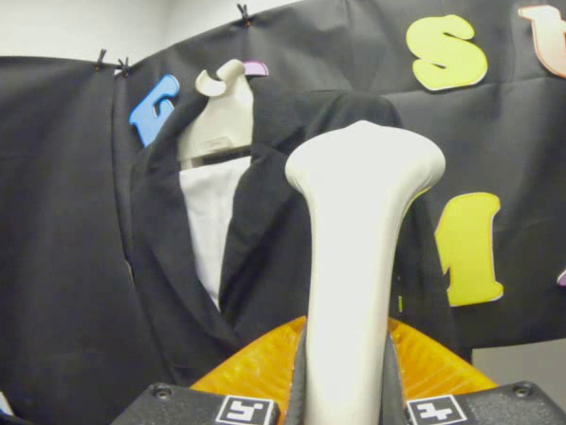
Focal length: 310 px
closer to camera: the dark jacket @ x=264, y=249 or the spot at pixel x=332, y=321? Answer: the spot at pixel x=332, y=321
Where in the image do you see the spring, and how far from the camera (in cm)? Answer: not in view
